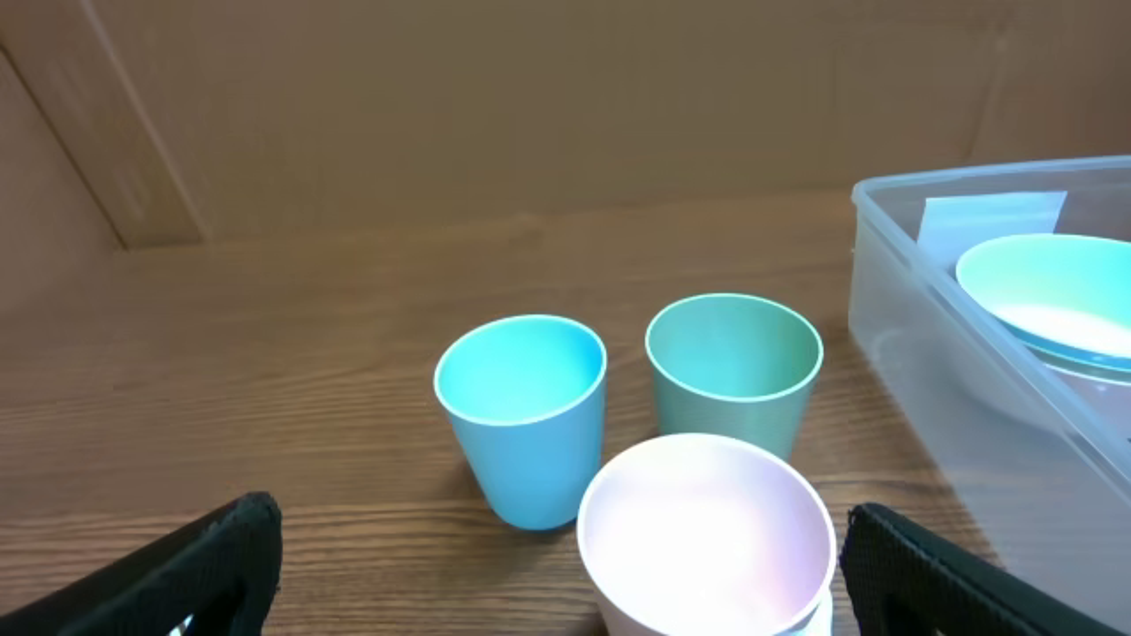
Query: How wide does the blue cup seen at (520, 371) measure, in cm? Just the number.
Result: 6.6
